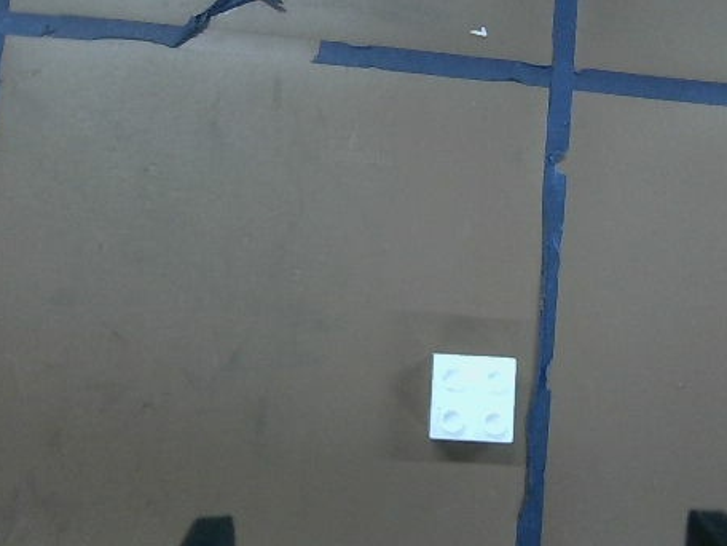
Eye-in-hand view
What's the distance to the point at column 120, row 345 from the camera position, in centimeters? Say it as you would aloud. Thirty centimetres.
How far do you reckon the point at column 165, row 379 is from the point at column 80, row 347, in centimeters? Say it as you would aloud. Four centimetres.
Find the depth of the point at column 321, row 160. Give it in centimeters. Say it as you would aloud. Thirty-one centimetres.
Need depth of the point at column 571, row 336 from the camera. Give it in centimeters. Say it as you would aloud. Thirty centimetres.
